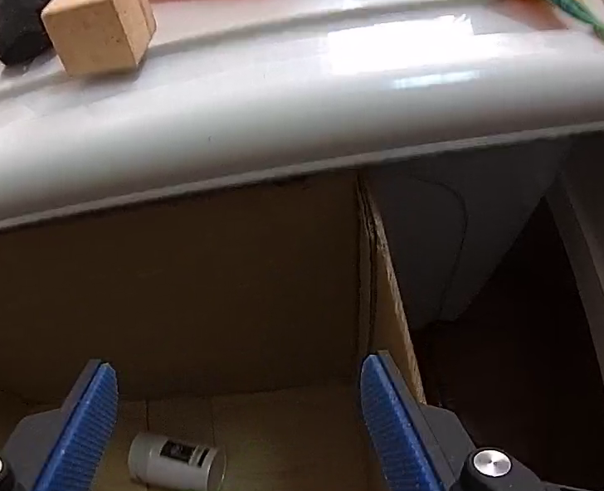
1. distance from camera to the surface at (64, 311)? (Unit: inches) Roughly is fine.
11 in, roughly.
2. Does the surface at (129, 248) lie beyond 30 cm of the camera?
No
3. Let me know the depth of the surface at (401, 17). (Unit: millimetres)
204 mm or so.
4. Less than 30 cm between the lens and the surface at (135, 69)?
Yes
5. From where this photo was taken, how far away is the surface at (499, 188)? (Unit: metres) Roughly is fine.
About 0.27 m.
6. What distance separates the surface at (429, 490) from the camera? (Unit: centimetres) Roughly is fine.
Maybe 7 cm.
